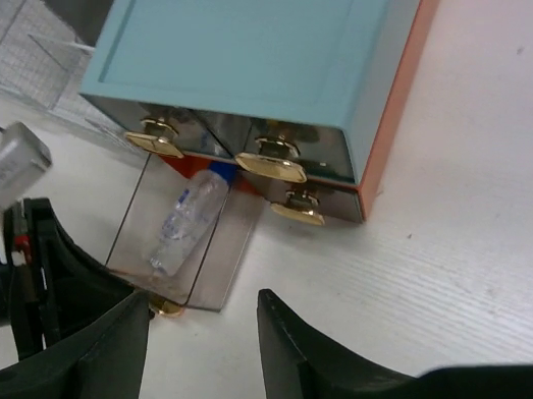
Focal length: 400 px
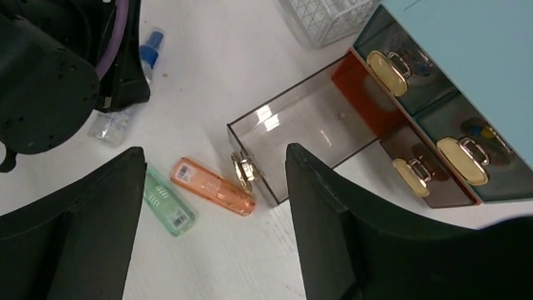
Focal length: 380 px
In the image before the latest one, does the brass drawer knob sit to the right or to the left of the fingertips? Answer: Left
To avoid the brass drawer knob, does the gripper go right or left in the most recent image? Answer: Left
